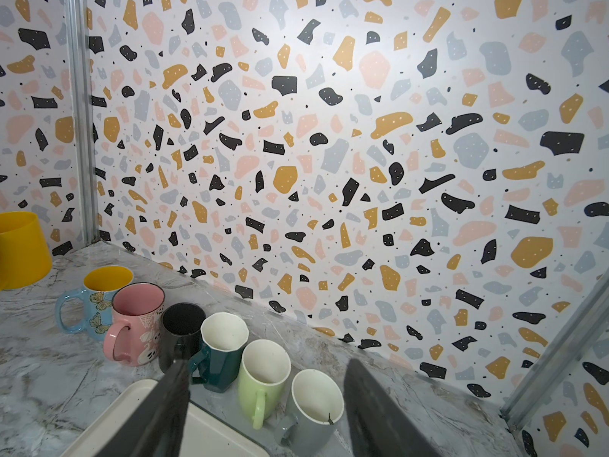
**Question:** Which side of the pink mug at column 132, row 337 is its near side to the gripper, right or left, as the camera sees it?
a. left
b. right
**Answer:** b

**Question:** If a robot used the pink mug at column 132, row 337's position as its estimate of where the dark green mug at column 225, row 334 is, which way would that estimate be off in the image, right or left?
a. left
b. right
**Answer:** a

